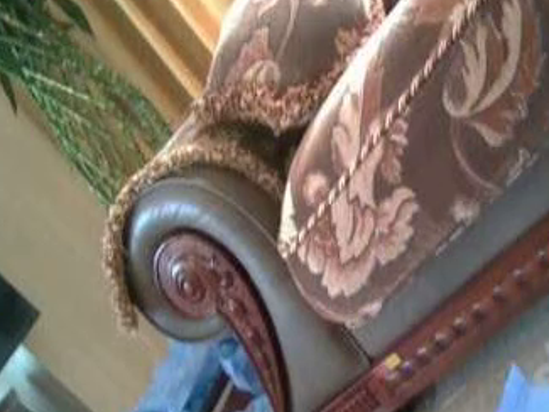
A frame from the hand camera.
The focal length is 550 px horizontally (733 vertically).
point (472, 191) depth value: 69cm
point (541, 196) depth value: 76cm
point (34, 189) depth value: 264cm
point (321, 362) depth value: 98cm
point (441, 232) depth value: 73cm
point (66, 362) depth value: 248cm
